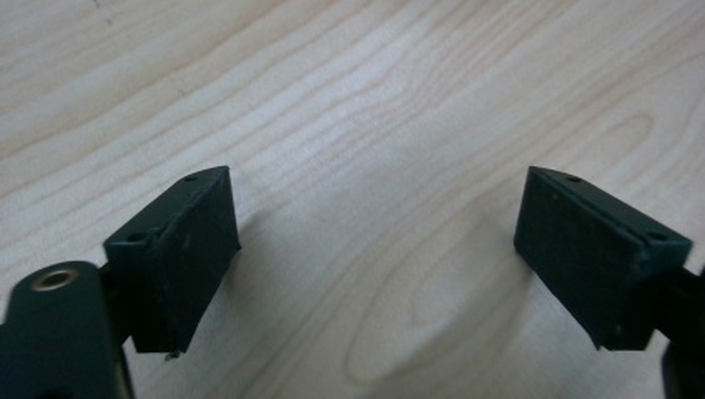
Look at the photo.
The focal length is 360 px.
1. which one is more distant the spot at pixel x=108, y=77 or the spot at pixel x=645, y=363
The spot at pixel x=108, y=77 is further away.
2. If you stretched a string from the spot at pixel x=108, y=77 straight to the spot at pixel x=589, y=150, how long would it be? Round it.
7 inches or so.
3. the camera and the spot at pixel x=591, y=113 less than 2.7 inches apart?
No.
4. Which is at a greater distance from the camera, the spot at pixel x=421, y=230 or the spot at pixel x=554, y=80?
That's the spot at pixel x=554, y=80.
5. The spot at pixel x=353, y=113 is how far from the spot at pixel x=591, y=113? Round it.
My estimate is 3 inches.
